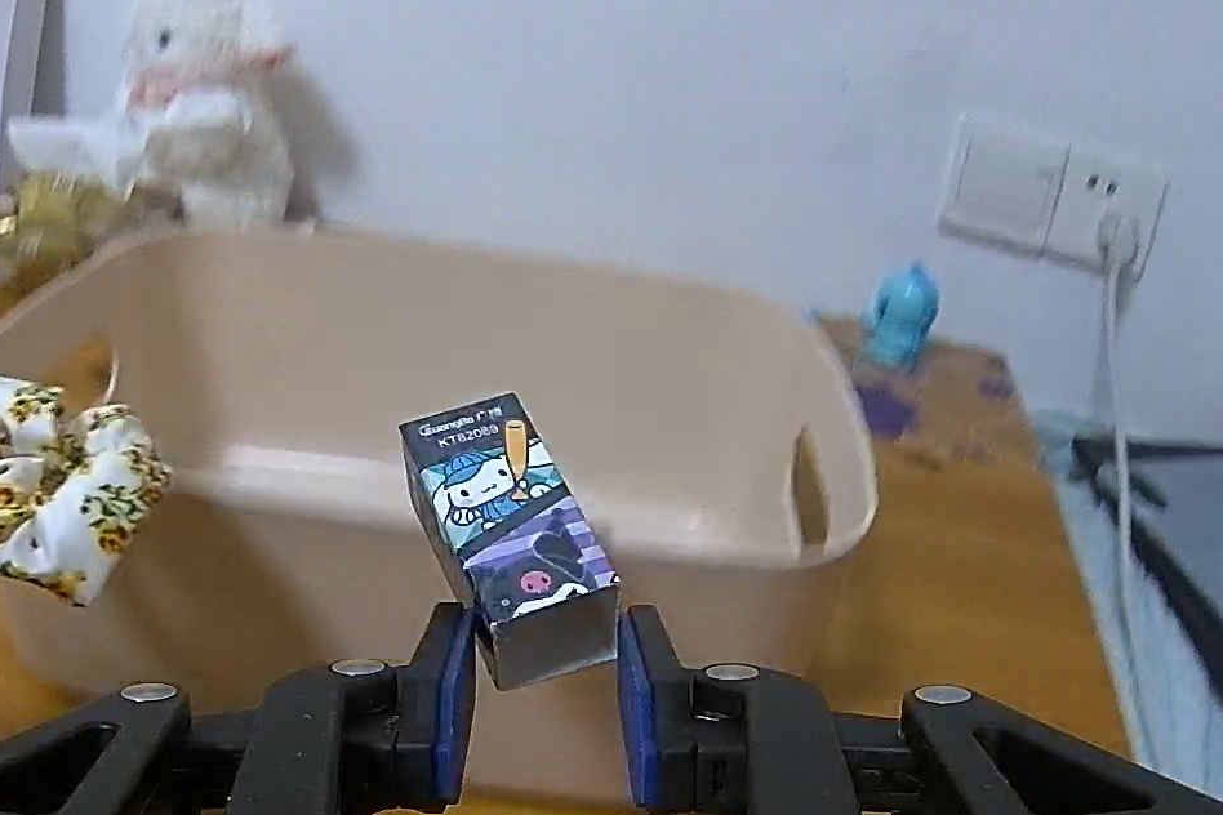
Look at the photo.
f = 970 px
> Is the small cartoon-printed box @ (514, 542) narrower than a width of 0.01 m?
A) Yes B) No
B) No
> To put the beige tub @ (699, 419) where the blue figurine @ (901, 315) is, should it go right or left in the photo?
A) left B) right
B) right
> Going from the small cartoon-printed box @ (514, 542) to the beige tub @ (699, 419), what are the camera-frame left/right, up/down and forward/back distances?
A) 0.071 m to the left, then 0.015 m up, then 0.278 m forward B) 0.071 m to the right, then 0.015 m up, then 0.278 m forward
B) 0.071 m to the right, then 0.015 m up, then 0.278 m forward
